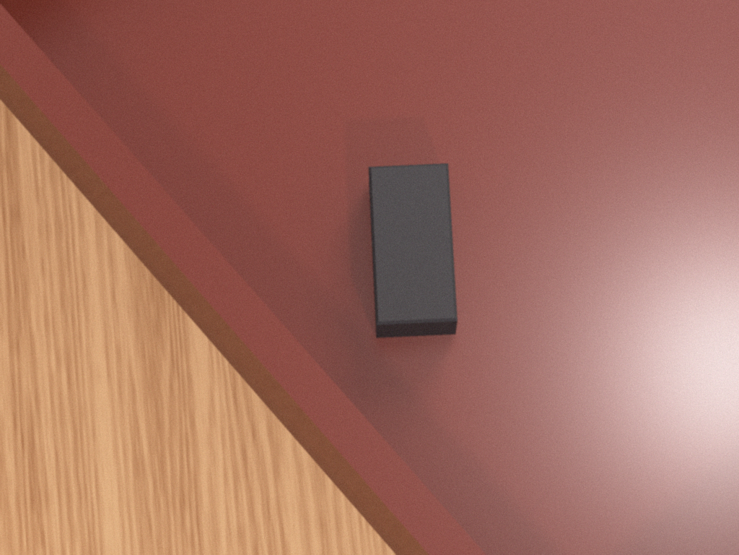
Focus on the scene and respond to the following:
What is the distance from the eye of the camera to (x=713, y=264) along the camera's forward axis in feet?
2.306

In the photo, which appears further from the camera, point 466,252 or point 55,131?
point 466,252

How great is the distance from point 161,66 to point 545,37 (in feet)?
0.455

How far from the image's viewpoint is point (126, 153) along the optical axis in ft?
2.097

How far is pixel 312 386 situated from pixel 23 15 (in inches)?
7.95

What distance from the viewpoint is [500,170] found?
0.713 metres

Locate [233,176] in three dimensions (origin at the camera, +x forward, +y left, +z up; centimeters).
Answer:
(71.3, 4.8, 3.6)

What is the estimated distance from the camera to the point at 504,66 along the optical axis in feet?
2.375

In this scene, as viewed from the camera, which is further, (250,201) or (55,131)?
(250,201)

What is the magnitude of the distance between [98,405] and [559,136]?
188mm

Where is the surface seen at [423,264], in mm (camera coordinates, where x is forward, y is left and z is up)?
(683, -18, 4)

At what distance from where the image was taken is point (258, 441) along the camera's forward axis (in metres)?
0.690

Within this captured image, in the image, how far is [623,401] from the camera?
69.0 cm

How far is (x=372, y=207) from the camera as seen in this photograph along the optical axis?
2.260ft

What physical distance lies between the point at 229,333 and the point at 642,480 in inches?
6.01

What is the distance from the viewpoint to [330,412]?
61.6 centimetres
